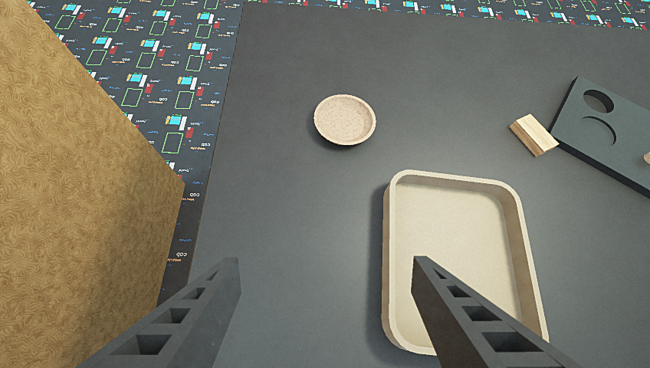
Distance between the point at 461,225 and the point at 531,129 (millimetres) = 167
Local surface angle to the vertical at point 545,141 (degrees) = 90
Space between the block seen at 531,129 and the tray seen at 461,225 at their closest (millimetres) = 88
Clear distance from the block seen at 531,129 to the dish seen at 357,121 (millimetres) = 182
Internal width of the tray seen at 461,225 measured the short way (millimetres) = 129
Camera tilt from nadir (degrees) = 26
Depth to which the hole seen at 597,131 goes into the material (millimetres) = 3
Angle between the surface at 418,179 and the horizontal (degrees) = 89
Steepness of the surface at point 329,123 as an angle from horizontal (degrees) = 0
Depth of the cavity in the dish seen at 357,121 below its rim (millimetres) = 10
